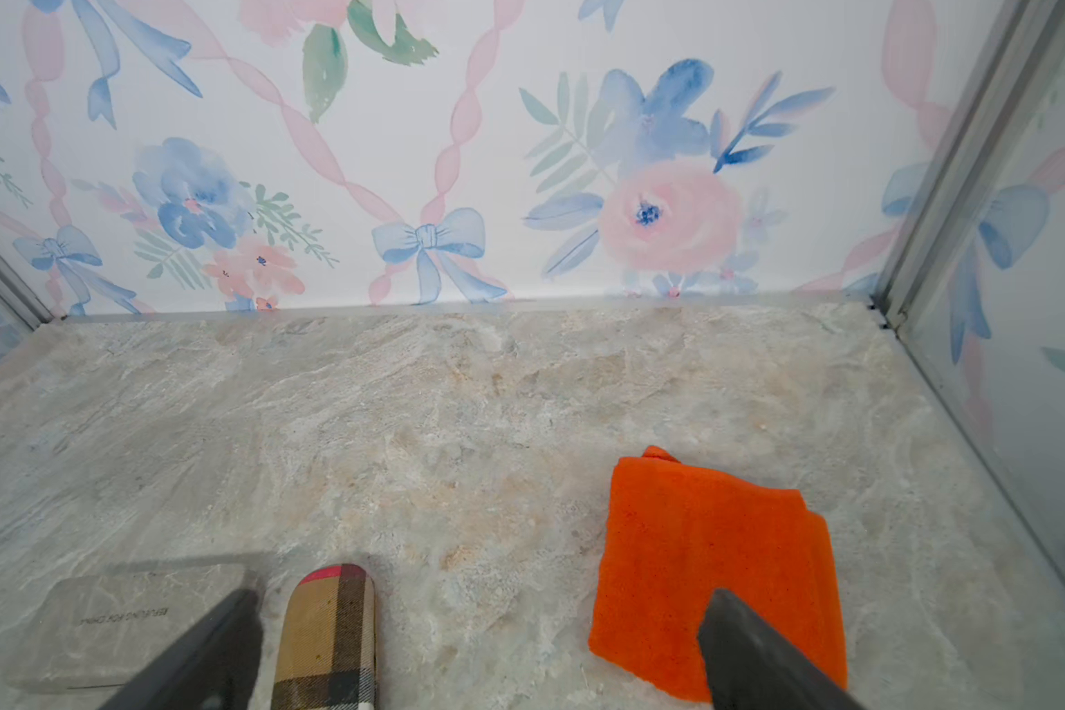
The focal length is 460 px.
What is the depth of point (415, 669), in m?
0.31
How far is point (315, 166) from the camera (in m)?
0.53
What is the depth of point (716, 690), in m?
0.09
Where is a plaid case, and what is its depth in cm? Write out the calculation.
Location: (323, 697)
Endpoints: (276, 664), (375, 664)
Apparent size = 375 − 276 = 99 px
Physical size ≈ 6.1 cm
Depth = focal length × physical size ÷ apparent size = 460 × 6.1 ÷ 99 = 28.3 cm
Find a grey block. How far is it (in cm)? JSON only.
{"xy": [107, 622], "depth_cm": 33.4}
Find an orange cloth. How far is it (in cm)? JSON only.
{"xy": [702, 530], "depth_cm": 29.2}
